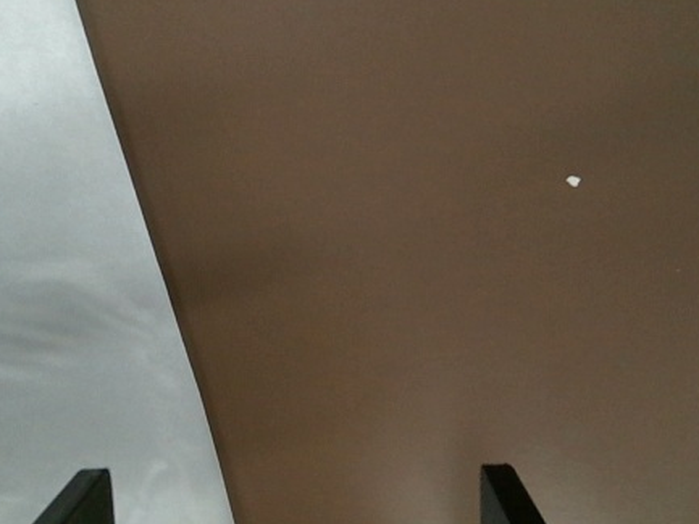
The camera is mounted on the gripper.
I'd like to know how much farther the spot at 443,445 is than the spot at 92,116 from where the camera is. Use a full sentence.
Subtracting the depth of the spot at 92,116 from that of the spot at 443,445 gives 15.1 cm.
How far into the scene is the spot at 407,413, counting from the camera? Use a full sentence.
The camera sees the spot at 407,413 at a depth of 49.1 cm.
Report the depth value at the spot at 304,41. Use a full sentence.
The camera is separated from the spot at 304,41 by 37.2 cm.
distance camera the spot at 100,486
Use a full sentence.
The camera's distance to the spot at 100,486 comes out to 14.3 cm.
